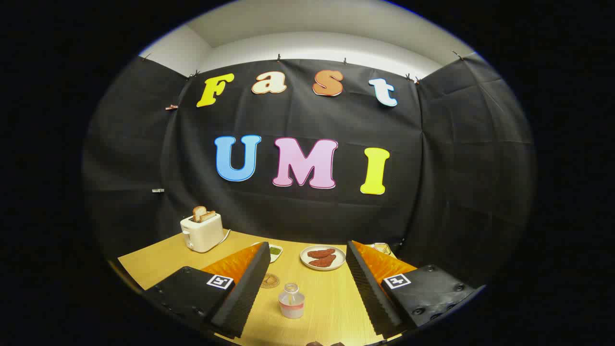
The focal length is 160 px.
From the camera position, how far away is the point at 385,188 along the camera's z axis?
2.759ft

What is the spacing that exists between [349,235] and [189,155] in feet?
4.007

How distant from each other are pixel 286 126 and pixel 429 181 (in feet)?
3.073

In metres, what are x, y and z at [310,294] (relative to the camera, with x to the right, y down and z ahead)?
(-0.002, 0.411, 0.363)

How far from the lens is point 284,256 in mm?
596

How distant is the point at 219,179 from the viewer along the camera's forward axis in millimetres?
852

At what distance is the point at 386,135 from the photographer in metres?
0.824

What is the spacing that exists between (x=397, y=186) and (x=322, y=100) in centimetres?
73.5

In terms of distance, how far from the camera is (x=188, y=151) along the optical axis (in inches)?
33.27

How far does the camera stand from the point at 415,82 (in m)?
0.785

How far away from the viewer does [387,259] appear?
9.7cm

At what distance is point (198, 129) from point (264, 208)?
790 millimetres

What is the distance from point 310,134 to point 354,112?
30.9cm

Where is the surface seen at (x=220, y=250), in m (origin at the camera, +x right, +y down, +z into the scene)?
(-0.426, 0.380, 0.576)

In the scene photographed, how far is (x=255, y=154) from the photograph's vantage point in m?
0.839

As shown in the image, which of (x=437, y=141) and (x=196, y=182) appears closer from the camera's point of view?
(x=437, y=141)

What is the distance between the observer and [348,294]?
1.180 ft

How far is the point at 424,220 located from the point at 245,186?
110.5 cm

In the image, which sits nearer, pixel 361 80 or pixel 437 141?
pixel 437 141

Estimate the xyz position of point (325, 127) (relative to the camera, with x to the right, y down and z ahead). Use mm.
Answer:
(81, -328, 826)
